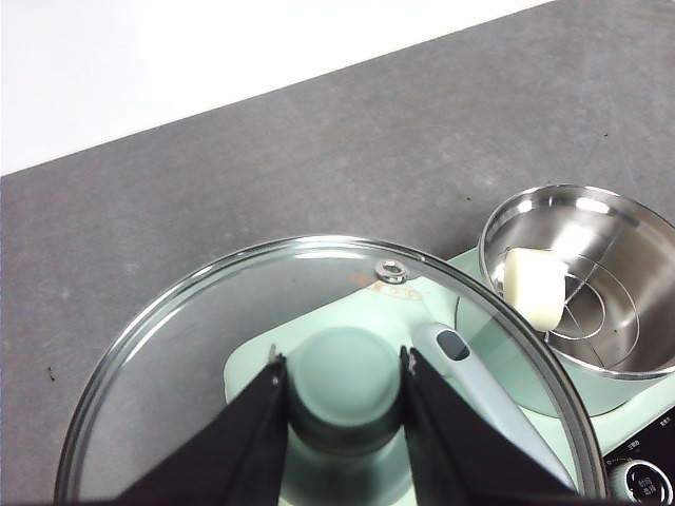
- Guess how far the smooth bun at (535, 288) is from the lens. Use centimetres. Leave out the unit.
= 34.2
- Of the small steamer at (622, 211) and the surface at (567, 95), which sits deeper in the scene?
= surface at (567, 95)
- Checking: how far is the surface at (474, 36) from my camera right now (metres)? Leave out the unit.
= 0.739
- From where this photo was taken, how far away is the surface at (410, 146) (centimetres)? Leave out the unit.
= 59.9
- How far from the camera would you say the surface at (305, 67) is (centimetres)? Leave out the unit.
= 65.9
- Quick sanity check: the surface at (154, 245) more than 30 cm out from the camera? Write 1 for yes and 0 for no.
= 1
